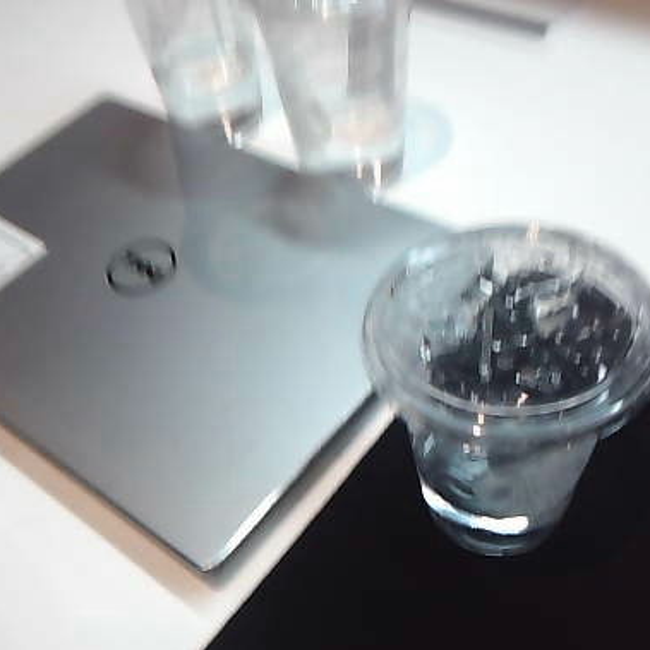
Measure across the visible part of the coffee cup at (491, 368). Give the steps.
Actual size ≈ 10.2 cm
Endpoints: (417, 470), (588, 238)
Apparent size = √((588 - 417)² + (470 - 238)²) = 288 px
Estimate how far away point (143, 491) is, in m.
0.350
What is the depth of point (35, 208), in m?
0.494
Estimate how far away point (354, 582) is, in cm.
32.6
